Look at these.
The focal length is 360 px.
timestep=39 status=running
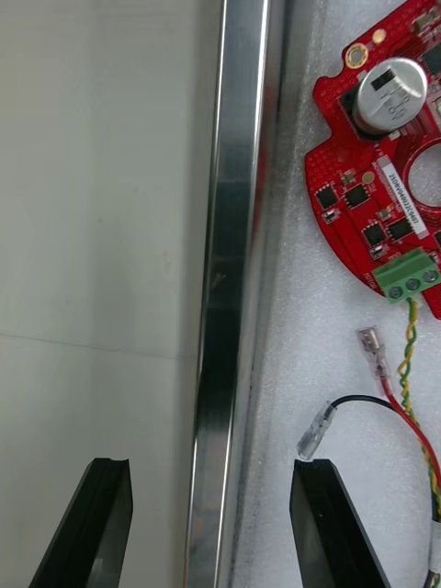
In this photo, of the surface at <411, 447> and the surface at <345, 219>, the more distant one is the surface at <411, 447>.
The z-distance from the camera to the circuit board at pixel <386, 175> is 10.8 centimeters.
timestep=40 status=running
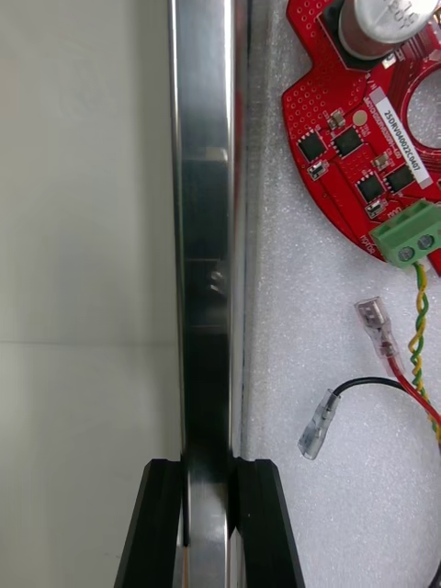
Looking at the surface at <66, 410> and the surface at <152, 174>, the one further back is the surface at <66, 410>.
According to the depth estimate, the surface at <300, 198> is 10.7 centimeters from the camera.
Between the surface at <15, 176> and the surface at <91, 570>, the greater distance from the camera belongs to the surface at <91, 570>.
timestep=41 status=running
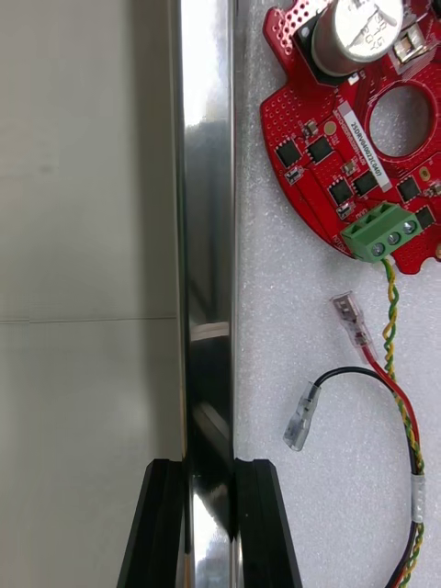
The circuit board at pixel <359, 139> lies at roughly 11.7 centimeters from the camera.
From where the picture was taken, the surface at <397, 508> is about 17.0 centimeters away.
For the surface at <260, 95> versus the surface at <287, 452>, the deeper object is the surface at <287, 452>.
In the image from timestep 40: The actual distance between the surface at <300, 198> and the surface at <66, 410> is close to 10.5 centimeters.
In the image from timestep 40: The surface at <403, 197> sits 10.1 centimeters from the camera.
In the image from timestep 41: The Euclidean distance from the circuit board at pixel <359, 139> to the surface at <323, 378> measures 8.7 centimeters.
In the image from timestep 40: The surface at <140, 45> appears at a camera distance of 9.4 centimeters.
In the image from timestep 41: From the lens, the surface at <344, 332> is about 14.0 centimeters away.
